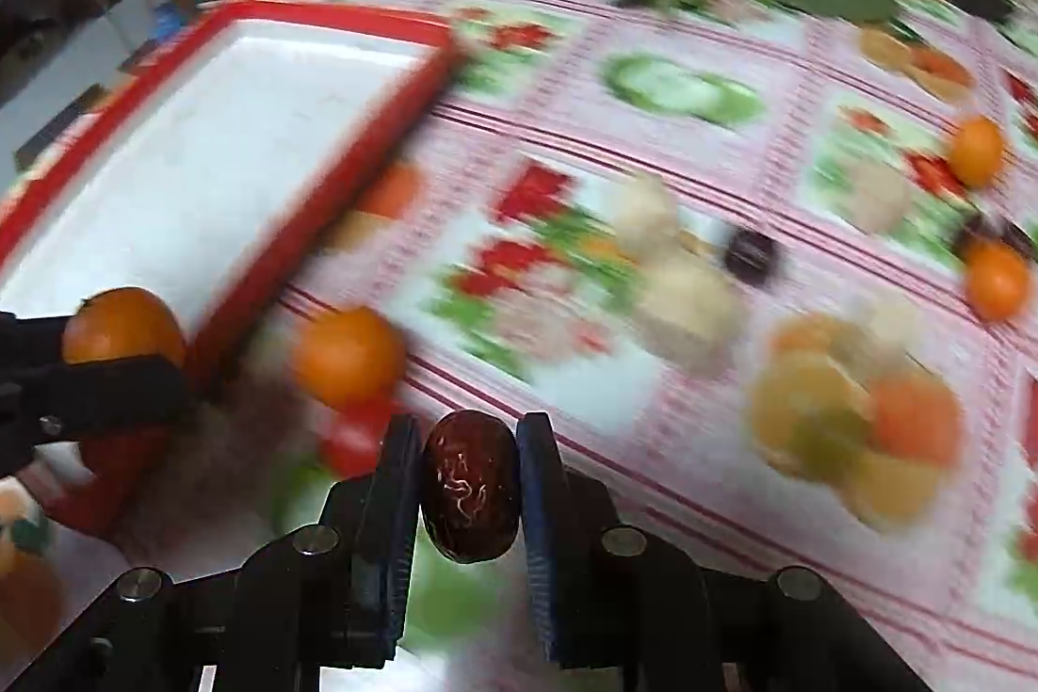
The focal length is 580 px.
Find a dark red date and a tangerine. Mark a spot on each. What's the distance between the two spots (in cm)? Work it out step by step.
Dark red date: pixel (468, 497), depth ~ 10.5 cm
Tangerine: pixel (348, 357), depth ~ 17.8 cm
Offset in the image plane ~ 4.1 cm
Depth offset = 17.8 - 10.5 = 7.3 cm
Total distance = sqrt(offset in the image plane**2 + depth offset**2) = sqrt(4.1**2 + 7.3**2) = 8.4 cm
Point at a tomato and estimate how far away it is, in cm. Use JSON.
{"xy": [353, 433], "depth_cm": 16.3}
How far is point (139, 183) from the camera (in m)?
0.299
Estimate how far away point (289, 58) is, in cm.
34.4
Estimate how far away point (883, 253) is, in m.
0.188
